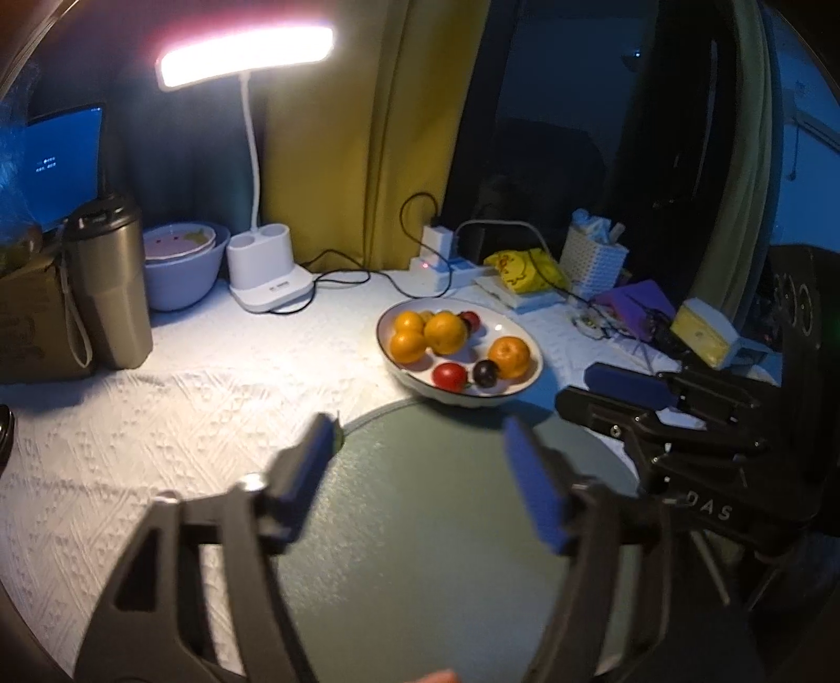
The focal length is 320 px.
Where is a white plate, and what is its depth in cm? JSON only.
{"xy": [412, 380], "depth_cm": 27.0}
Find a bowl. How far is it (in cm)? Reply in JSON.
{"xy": [176, 285], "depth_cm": 28.7}
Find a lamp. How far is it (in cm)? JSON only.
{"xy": [266, 278], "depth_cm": 38.6}
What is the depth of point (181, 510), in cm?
5.8
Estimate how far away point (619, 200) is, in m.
0.787
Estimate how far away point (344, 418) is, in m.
0.260
